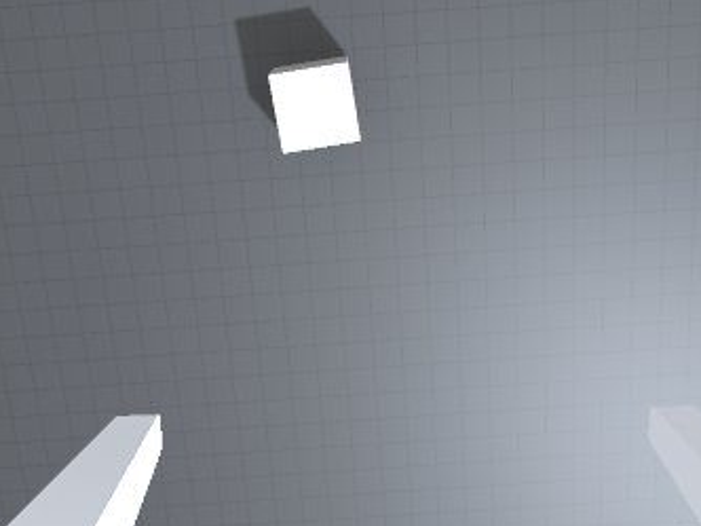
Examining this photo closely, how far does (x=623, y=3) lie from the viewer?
32.8 cm

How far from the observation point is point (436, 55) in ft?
1.09

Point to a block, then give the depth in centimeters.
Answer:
[315,104], 31.0 centimeters

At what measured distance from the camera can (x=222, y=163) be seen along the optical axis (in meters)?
0.35

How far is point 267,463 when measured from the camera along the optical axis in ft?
1.27

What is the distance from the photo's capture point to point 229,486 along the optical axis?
1.287 ft

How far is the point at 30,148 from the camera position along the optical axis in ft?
1.13

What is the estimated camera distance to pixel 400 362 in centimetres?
37.4

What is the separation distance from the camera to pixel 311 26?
0.33 m
